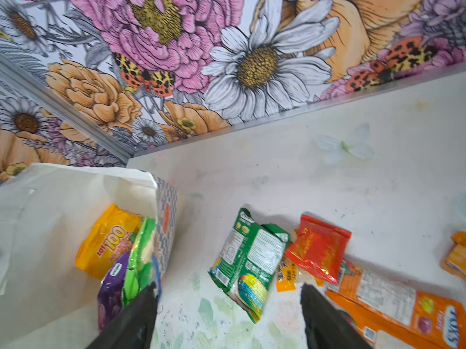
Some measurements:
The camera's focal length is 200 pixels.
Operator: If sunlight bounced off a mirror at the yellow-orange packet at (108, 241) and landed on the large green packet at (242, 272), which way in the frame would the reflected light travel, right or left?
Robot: right
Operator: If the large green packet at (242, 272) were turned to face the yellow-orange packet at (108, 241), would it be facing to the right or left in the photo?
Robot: left
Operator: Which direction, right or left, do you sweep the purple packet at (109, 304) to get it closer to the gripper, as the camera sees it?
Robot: right
